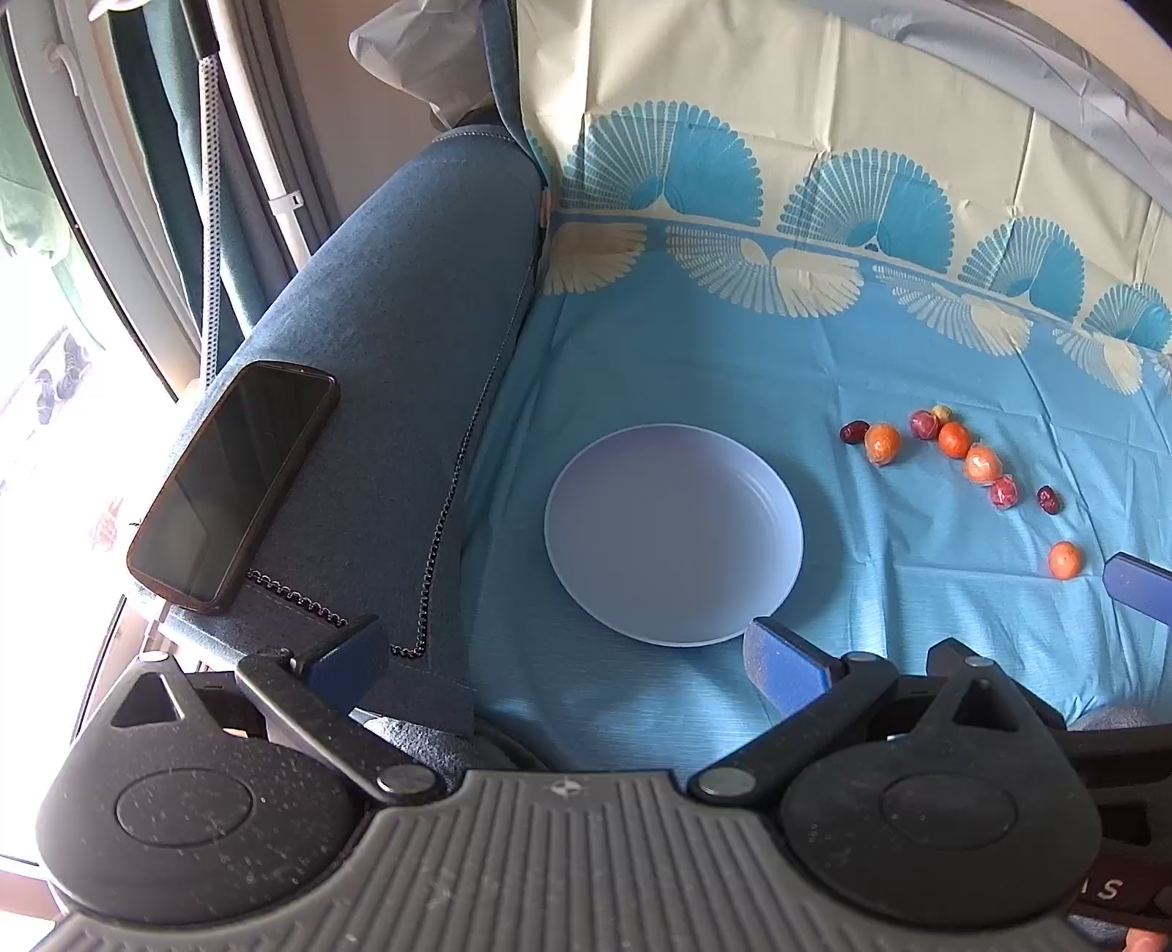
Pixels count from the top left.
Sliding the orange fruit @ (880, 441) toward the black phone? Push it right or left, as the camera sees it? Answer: Left.
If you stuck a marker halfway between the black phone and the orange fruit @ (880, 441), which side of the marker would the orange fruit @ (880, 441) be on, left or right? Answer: Right.
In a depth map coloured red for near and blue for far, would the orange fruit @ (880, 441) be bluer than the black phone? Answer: Yes.
